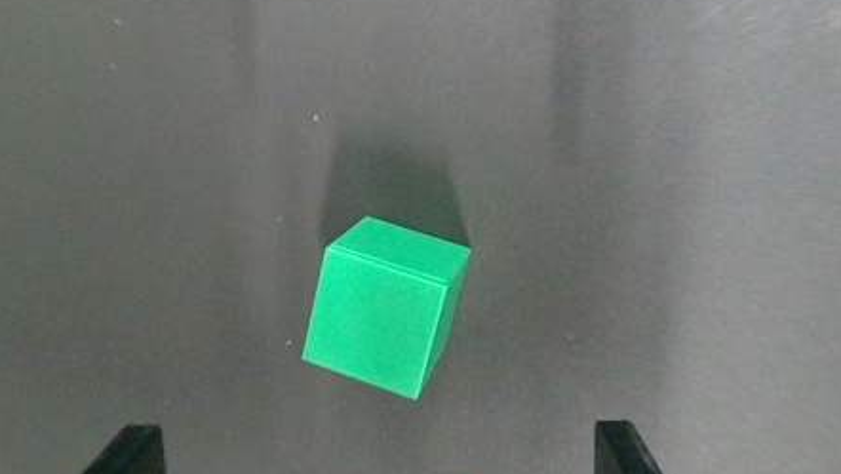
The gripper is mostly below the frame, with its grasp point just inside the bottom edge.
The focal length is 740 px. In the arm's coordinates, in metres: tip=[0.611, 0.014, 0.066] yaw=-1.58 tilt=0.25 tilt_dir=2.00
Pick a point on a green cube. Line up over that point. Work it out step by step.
Green cube: pixel (391, 280)
Where the gripper would land: (419, 400)
Offset right in the image ~ -0.006 m
Offset up in the image ~ 0.033 m
Image right, in the arm's axes = (cos(yaw), sin(yaw)) = (cos(-1.58), sin(-1.58)) = (-0.009, -1.000)
Image up, in the arm's axes = (-sin(yaw), cos(yaw)) = (1.000, -0.009)
Move = offset right * image right + offset up * image up = -0.006 * (-0.009, -1.000) + 0.033 * (1.000, -0.009) = (0.033, 0.006) m
Goal = tip + move = (0.611, 0.014) + (0.033, 0.006) = (0.644, 0.020) m
Distance to move = sqrt(0.033**2 + 0.006**2) = 0.034 m
Lined up already (within 0.02 m)? 0.034 >= 0.02, so no
